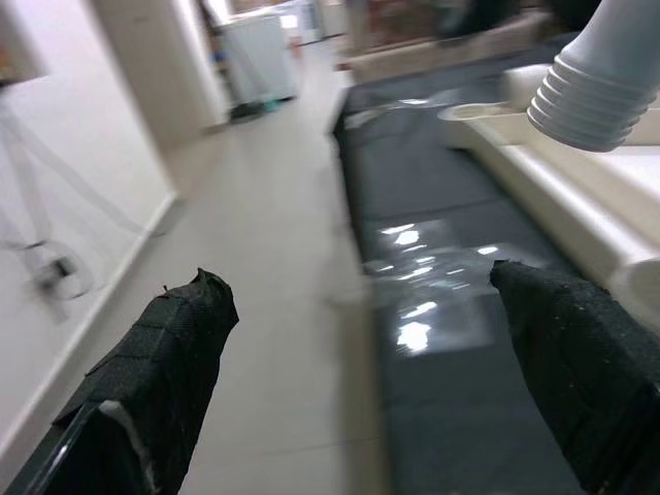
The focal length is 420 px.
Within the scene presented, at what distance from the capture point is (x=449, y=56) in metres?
1.093

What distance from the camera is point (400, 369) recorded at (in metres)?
0.233

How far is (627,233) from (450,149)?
0.244 metres

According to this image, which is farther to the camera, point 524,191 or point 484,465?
point 524,191

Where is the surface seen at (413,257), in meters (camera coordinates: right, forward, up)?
(0.059, 0.316, -0.008)

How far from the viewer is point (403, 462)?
190mm

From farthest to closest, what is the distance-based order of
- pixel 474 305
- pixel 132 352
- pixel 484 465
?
pixel 474 305
pixel 484 465
pixel 132 352

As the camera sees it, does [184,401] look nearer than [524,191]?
Yes

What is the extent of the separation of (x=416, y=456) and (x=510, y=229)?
197 millimetres

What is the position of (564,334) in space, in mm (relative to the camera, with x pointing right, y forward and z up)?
(42, 76, -16)

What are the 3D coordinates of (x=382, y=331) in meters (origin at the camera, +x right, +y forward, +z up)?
(0.030, 0.263, -0.054)

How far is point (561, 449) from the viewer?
3.07 inches

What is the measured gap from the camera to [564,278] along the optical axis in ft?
0.280

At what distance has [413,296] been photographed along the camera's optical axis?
0.916 feet

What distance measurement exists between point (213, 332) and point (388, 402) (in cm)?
15.3

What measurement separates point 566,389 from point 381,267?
0.243 meters

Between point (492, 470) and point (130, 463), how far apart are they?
0.162 meters

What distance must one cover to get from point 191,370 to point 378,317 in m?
0.205

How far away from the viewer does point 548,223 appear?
0.307 m

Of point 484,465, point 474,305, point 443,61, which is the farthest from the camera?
point 443,61

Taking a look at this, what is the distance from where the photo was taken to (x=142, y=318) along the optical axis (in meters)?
0.078

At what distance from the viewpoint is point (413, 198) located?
1.305 ft

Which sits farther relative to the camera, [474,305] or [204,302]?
[474,305]
